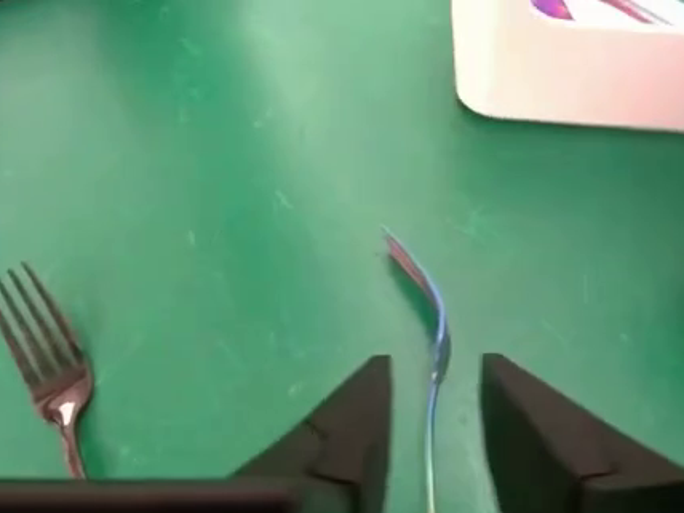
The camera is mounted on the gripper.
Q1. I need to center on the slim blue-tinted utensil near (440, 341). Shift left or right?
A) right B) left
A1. A

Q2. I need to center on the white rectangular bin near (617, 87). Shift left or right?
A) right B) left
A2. A

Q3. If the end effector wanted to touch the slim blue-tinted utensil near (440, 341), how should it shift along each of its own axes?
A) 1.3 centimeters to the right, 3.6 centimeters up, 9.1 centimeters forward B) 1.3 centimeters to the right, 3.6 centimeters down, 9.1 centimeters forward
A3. B

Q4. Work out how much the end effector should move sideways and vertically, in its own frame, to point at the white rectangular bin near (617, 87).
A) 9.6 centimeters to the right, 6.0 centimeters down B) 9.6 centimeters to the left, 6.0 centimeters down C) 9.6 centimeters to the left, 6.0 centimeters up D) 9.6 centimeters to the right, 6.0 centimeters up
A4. D

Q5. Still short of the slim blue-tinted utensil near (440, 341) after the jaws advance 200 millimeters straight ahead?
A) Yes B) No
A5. B

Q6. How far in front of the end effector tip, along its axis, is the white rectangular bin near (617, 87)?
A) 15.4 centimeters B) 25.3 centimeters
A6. A

